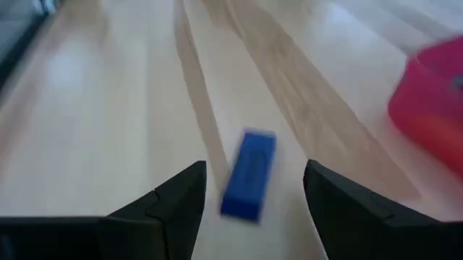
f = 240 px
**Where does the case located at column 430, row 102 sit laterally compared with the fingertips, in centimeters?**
right by 9.4

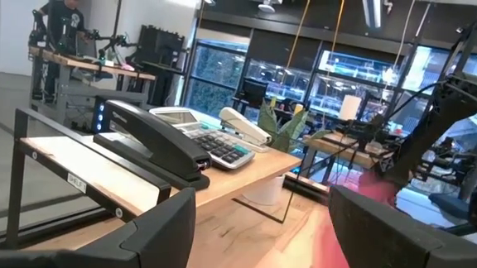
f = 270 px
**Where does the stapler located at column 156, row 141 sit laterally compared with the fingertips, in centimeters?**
left by 9.8

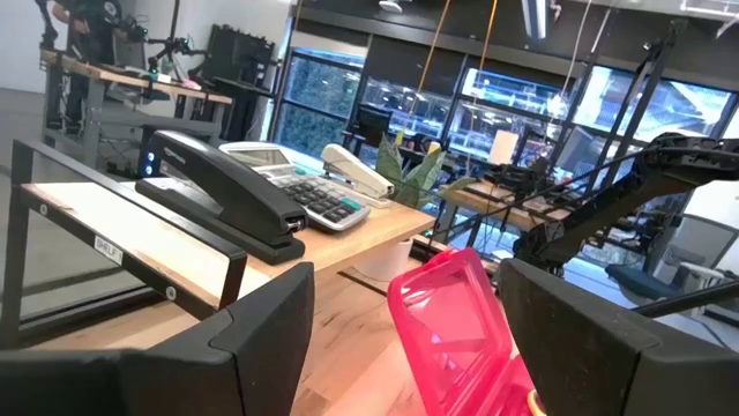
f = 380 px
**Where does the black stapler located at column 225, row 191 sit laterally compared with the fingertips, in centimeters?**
left by 12.1

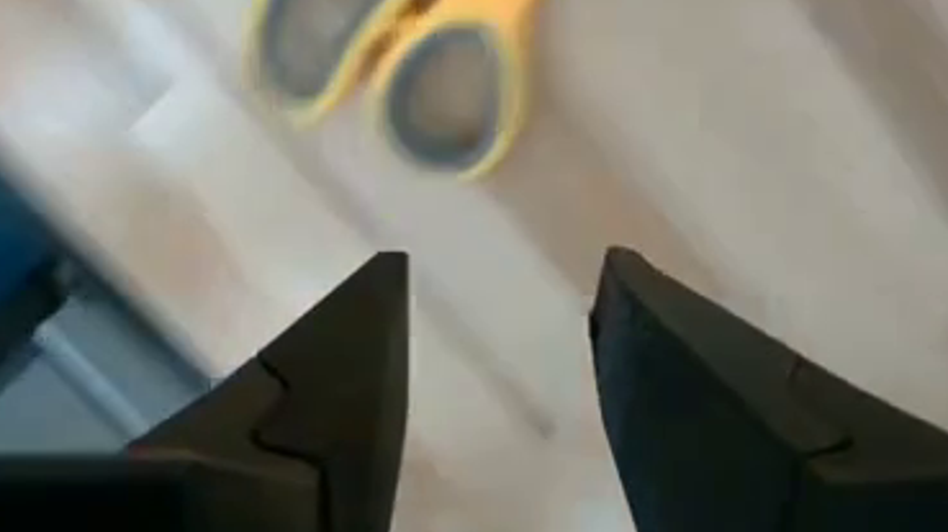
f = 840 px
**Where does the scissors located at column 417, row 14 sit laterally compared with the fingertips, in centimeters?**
left by 1.2

